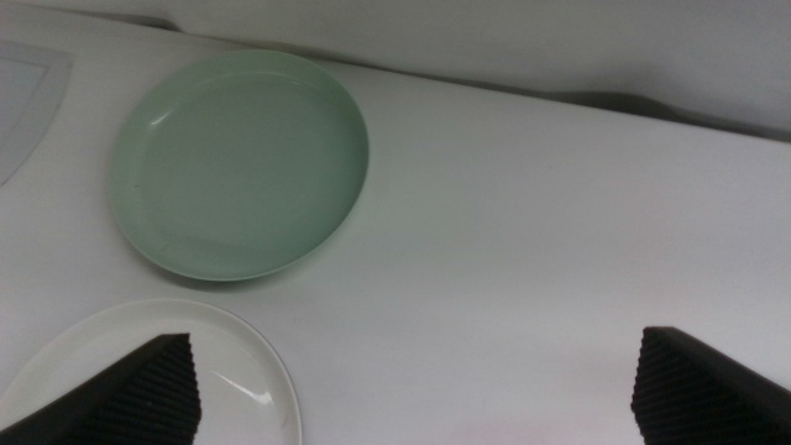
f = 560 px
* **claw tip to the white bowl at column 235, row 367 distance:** 28.4 cm
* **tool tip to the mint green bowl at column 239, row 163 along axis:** 32.9 cm
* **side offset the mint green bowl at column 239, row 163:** left: 13.0 cm
